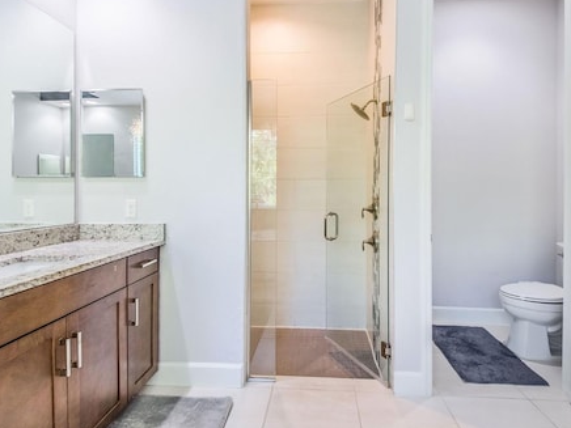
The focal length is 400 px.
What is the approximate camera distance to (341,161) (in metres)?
3.19

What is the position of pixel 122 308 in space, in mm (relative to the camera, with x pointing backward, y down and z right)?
(-1966, 469, -818)

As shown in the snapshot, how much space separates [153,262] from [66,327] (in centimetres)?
80

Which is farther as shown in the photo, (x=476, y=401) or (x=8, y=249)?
(x=476, y=401)

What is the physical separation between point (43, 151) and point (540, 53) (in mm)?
3925

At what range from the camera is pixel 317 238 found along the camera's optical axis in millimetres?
3397

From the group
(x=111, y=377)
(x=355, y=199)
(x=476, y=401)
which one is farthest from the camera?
(x=355, y=199)

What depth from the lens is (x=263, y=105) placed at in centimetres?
255

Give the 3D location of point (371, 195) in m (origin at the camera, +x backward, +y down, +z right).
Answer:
(-2.88, -0.14, 0.61)

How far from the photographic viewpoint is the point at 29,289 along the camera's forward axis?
1327mm

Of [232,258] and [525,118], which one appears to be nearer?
[232,258]

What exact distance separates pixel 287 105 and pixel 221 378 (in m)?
2.18

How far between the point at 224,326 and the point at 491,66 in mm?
3124

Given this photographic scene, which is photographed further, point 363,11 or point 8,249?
point 363,11

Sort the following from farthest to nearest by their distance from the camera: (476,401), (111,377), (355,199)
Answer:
1. (355,199)
2. (476,401)
3. (111,377)

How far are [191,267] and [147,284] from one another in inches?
11.2

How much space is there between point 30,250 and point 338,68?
2633mm

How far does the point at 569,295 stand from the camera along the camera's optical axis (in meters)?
2.30

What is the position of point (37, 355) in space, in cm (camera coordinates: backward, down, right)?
(-138, 50, -87)

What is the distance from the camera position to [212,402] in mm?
2239

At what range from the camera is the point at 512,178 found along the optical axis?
3544 mm

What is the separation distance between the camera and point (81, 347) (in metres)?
1.63

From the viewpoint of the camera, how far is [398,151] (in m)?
2.34
